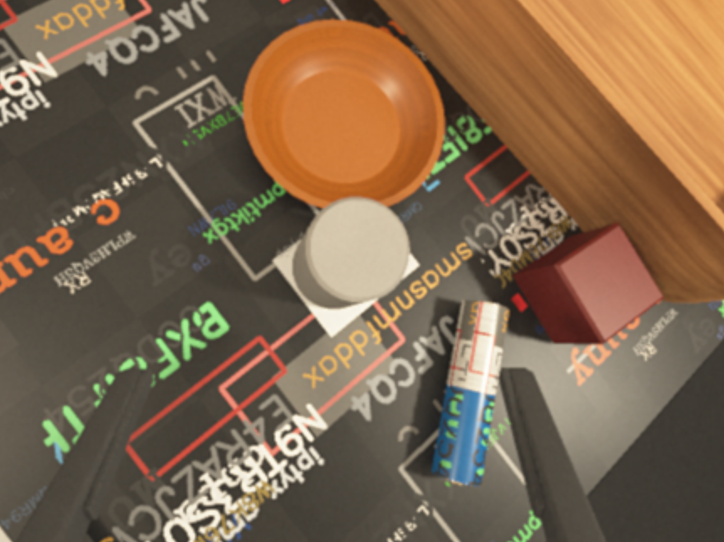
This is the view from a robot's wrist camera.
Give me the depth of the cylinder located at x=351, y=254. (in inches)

Roughly 6.4 inches.

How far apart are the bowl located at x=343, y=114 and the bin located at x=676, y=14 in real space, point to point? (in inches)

Estimated: 7.4 inches.

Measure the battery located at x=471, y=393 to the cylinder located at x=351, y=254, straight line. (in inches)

roughly 2.9 inches

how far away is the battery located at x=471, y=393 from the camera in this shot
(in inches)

It's about 7.7 inches away.

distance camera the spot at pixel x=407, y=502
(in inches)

Its depth is about 8.0 inches.

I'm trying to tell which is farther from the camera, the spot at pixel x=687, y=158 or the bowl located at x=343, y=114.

The spot at pixel x=687, y=158 sits farther back.

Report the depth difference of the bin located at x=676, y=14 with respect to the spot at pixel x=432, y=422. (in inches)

The bin located at x=676, y=14 is 2.0 inches farther back.

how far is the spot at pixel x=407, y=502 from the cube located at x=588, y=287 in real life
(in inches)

Around 4.1 inches.

